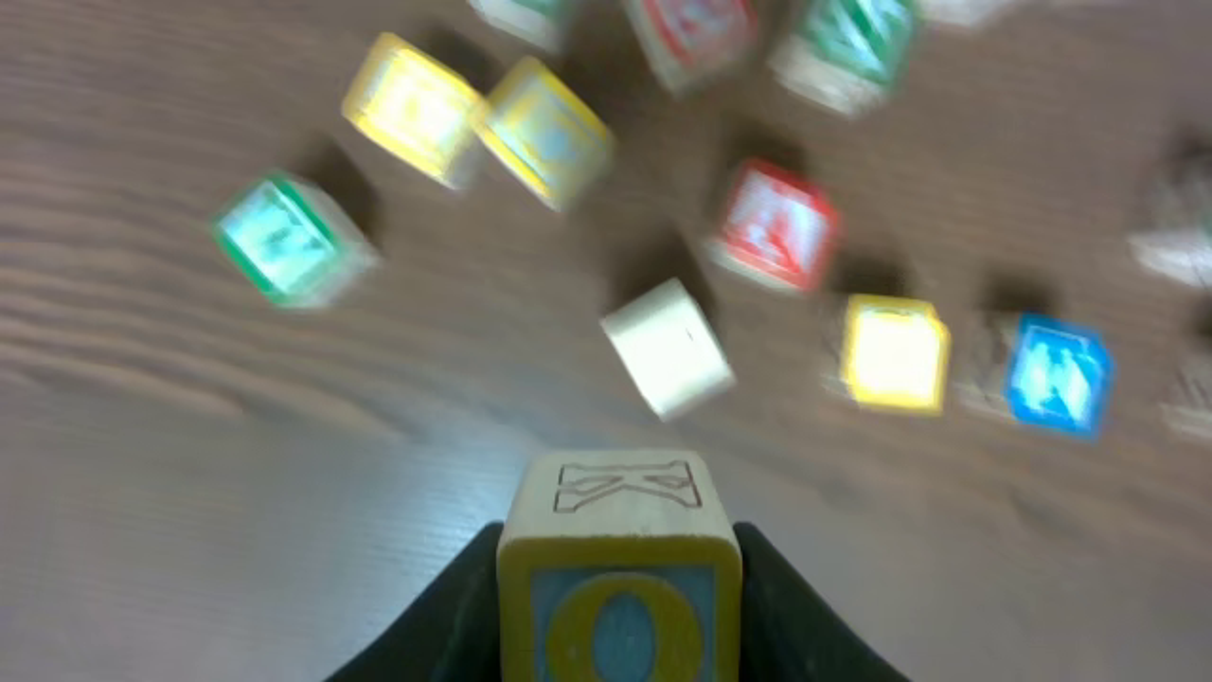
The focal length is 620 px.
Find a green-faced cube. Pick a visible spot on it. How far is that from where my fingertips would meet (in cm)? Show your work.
Where the fingertips would meet: at (604, 559), depth ≈ 9.5 cm
Green-faced cube: at (292, 239), depth ≈ 19.4 cm
Ahead = object depth - fingertip depth = 19.4 - 9.5 = 9.9 cm
Right of the fingertips ≈ -10.0 cm
Down from the fingertips ≈ -6.6 cm
Total distance = √(ahead² + right² + down²) = √(9.9² + (-10.0)² + (-6.6)²) = 15.5 cm
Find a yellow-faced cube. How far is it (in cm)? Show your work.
Pixel: (413, 107)
Edges: (394, 152), (446, 68)
Apparent span = √((446 - 394)² + (152 - 68)²) = 99 px
Physical span ≈ 3.1 cm
Distance = focal length × physical span / apparent span = 620 × 3.1 / 99 = 19.4 cm
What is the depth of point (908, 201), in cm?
23.1
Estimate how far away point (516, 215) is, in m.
0.226
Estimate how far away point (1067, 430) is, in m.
0.241
